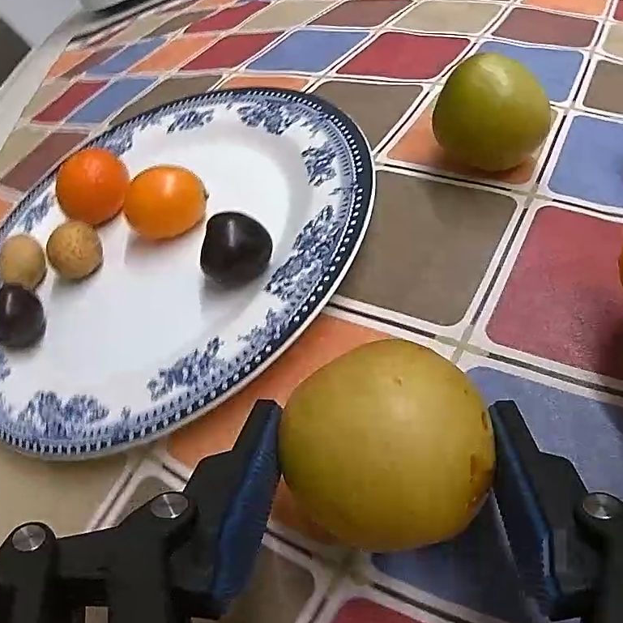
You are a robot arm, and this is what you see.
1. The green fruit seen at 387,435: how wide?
Around 46 mm across.
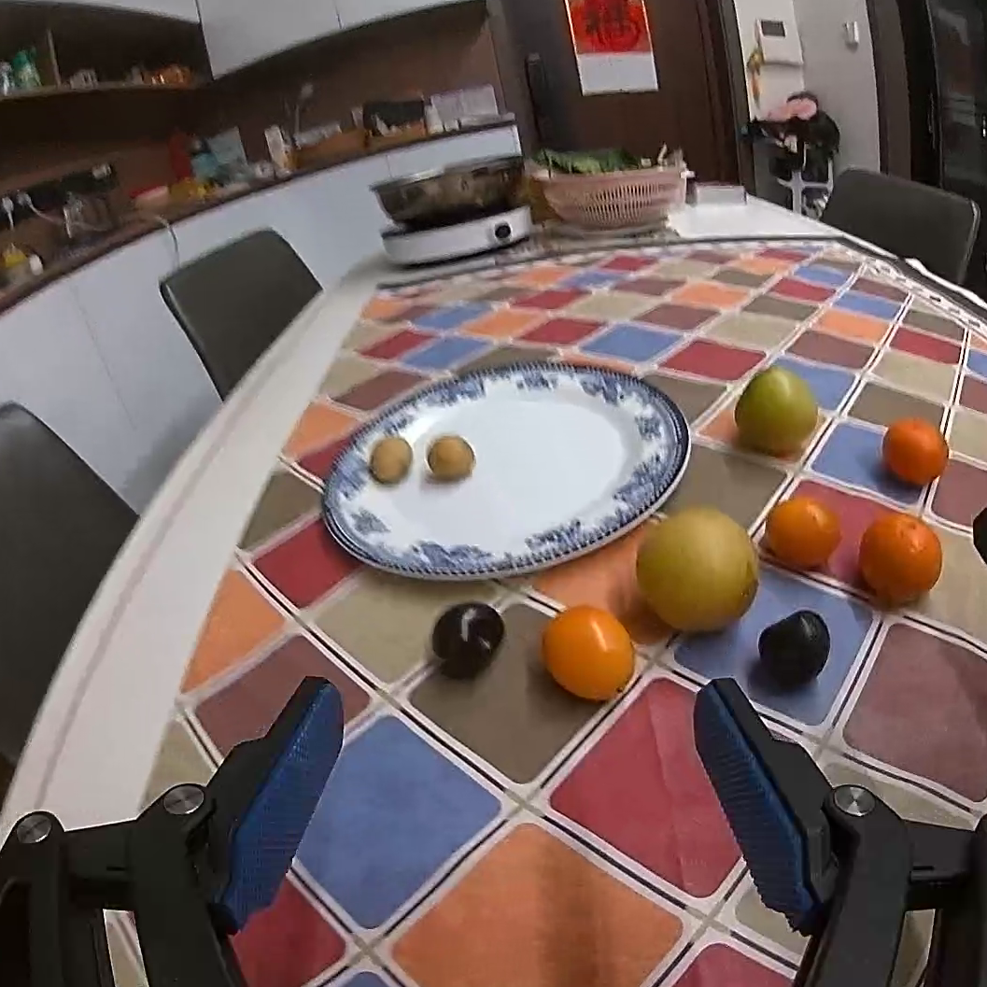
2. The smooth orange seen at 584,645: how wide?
Around 35 mm across.
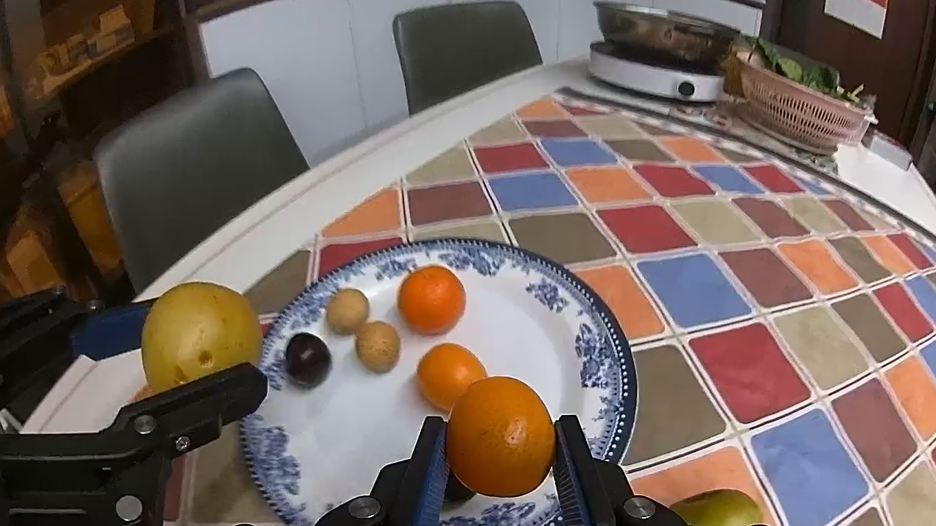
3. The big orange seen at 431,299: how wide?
Around 39 mm across.
